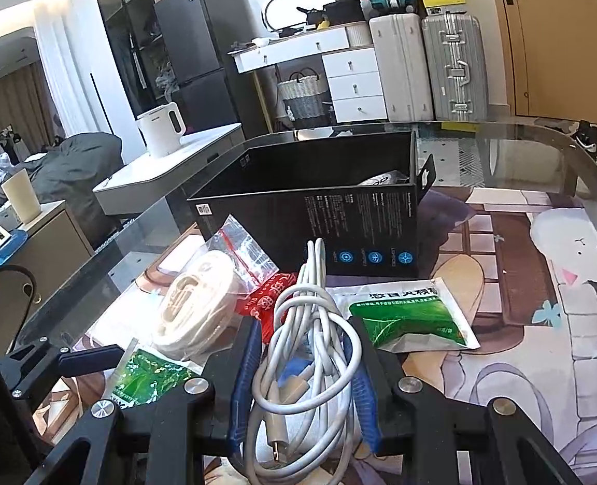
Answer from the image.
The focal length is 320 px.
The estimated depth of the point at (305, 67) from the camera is 2133 mm.
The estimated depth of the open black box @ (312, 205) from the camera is 212 mm.
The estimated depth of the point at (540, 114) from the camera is 1687 mm.
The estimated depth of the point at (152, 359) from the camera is 189 mm.
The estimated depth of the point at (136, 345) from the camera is 224 mm.
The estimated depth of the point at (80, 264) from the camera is 687 mm.
